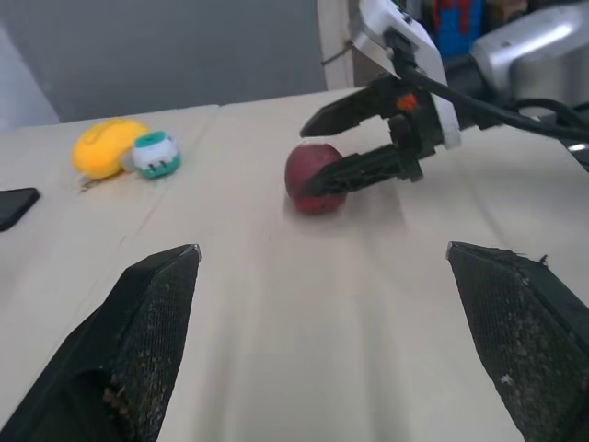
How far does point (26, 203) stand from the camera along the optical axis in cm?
40.2

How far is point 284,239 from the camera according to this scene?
0.930 ft

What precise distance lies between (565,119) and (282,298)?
0.208 metres

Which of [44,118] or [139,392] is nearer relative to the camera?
[139,392]

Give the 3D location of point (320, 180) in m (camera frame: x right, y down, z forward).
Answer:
(0.019, -0.030, 0.264)

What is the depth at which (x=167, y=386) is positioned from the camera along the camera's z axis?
0.249 ft

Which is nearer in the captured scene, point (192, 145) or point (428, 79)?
point (428, 79)

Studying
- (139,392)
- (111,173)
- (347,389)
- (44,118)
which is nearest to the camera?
(139,392)

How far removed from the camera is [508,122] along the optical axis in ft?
0.637

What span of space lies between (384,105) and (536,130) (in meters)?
0.116

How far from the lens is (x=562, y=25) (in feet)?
0.698

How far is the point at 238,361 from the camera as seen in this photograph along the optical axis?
212mm

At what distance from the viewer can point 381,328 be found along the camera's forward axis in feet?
0.692

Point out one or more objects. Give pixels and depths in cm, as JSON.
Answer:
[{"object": "fruit", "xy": [306, 162], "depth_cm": 28.2}]

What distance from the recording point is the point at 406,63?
0.647 feet

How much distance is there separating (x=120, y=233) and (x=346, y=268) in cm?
21.7

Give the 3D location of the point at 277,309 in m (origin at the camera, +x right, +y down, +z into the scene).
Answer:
(-0.011, 0.056, 0.234)

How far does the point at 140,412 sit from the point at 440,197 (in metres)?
0.272
